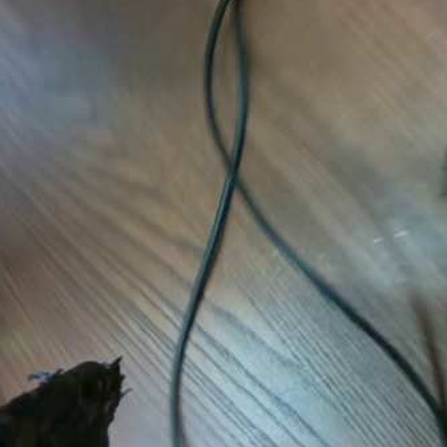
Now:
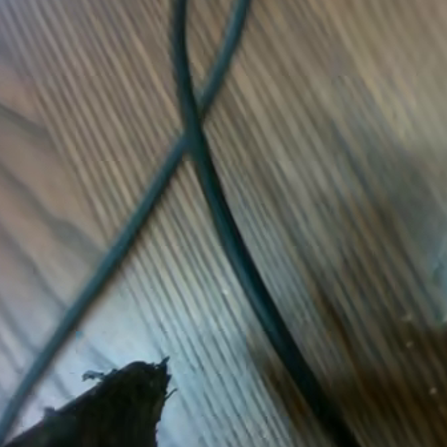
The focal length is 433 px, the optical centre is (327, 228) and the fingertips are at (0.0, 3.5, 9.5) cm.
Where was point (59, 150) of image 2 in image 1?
[169, 200]
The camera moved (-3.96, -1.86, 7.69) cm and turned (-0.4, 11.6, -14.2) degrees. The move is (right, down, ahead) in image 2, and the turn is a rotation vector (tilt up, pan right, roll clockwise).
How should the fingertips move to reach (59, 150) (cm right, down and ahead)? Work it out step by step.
In image 1: (169, 200)
Lens distortion: small, but there's too little parallax to triangulate reliably
Depth ≈ 13.3 cm
Right of the camera = (x - centre x) · depth / focal length = (59 - 327) · 13.3 / 433 = -8.2 cm
Down from the camera = (y - centre y) · depth / focal length = (150 - 228) · 13.3 / 433 = -2.4 cm
Offset = (right, down, depth) - fingertips = (-8.2, -2.4, 13.3) - (0.0, 3.5, 9.5) = (-8.2, -5.9, 3.8) cm
If I closed now, would that point be between the fingertips? no
